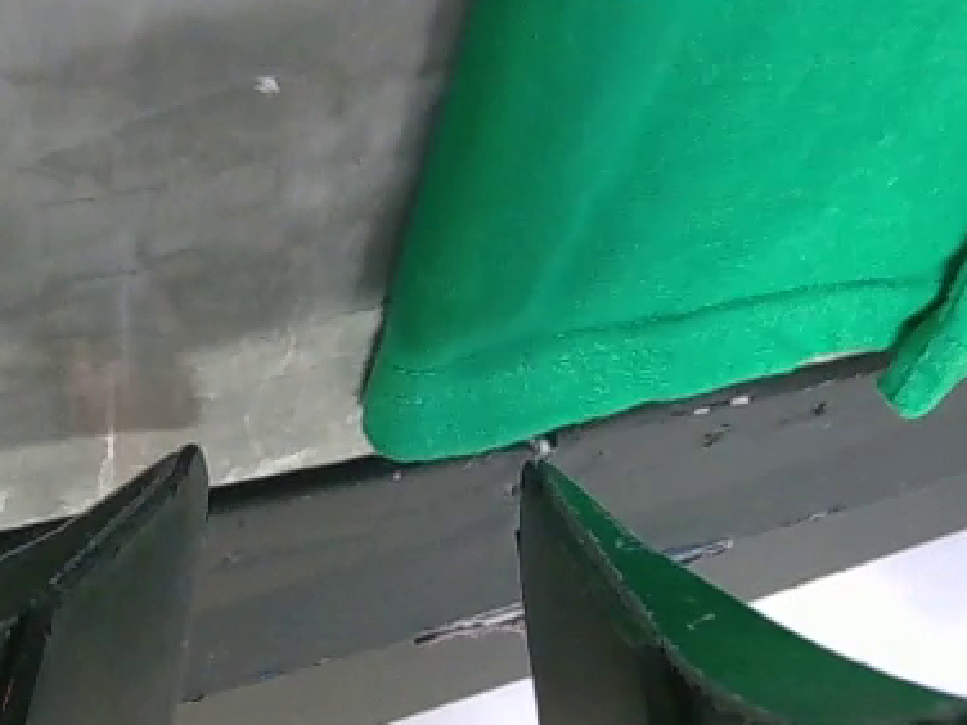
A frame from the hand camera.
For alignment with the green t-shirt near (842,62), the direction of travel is right.
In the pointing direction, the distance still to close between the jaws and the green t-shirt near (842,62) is 46 mm.
